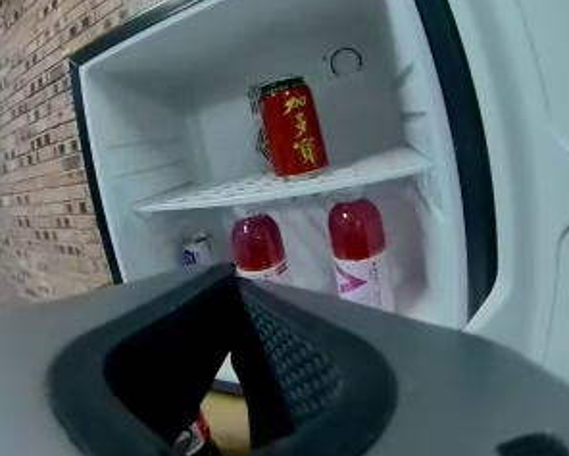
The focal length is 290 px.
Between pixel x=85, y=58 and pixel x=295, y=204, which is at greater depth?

pixel x=295, y=204

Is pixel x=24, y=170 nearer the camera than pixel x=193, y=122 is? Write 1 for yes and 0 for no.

0

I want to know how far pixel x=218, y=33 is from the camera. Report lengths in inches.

10.7

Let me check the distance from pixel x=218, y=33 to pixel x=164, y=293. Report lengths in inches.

11.9

